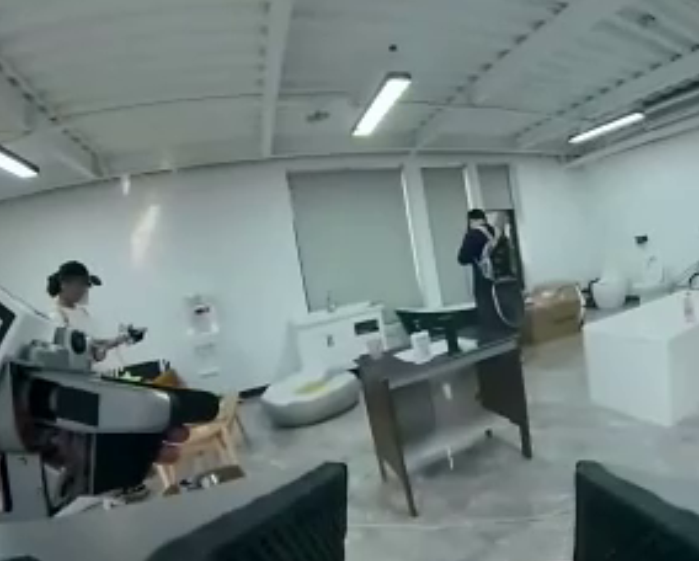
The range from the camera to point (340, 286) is 479 centimeters.
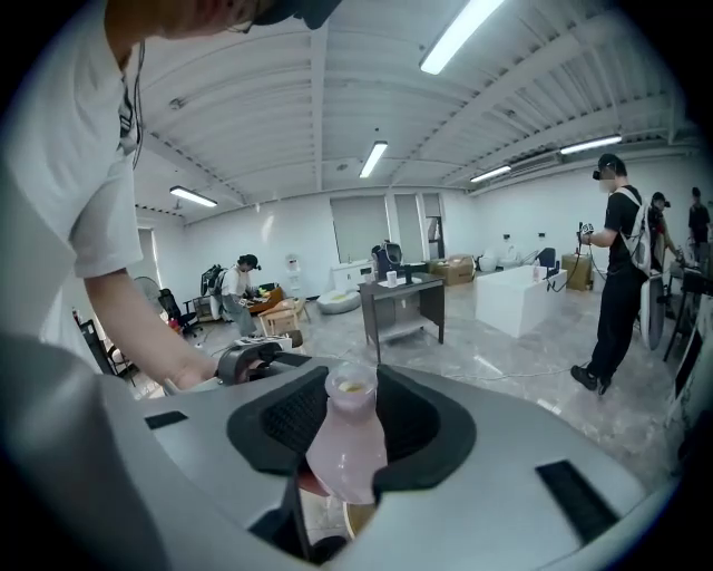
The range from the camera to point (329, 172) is 326 centimeters.
